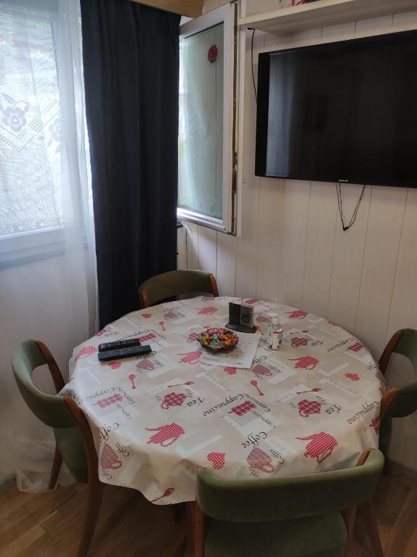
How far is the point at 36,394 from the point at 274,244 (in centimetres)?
152

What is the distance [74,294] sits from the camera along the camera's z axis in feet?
7.30

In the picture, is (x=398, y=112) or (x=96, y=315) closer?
(x=398, y=112)

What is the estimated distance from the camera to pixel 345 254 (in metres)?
2.14

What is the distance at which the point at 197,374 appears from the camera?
1673 millimetres

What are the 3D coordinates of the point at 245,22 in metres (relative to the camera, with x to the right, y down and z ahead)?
(0.17, -1.16, 1.90)

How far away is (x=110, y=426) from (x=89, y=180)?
1359mm

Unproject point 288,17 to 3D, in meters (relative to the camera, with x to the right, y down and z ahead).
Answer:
(0.34, -1.12, 1.80)

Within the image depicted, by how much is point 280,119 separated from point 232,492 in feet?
5.69

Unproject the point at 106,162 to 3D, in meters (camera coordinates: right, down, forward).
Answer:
(-0.54, -0.61, 2.22)

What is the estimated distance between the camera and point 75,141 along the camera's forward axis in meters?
2.02

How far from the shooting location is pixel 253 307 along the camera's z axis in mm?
2133

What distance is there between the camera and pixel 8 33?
1.75 m

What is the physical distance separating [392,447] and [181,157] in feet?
6.84

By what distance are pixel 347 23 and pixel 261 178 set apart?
0.82m

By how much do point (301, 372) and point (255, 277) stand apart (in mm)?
966

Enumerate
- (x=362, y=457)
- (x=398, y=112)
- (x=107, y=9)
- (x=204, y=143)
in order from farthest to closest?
(x=204, y=143)
(x=107, y=9)
(x=398, y=112)
(x=362, y=457)

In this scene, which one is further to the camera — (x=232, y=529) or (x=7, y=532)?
(x=7, y=532)

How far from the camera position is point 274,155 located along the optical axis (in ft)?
7.14

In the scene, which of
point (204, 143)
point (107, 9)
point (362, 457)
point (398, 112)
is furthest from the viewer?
point (204, 143)

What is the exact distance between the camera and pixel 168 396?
1541mm

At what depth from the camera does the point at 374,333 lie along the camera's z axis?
83.7 inches
